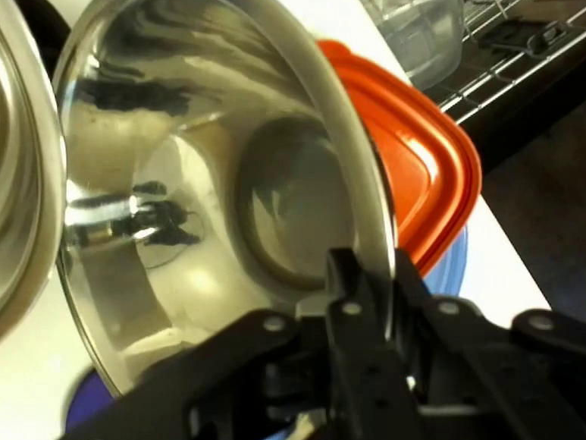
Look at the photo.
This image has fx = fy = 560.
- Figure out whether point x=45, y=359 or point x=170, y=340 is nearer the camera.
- point x=170, y=340
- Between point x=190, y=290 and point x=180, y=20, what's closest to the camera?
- point x=180, y=20
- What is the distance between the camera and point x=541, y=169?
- 1436 millimeters
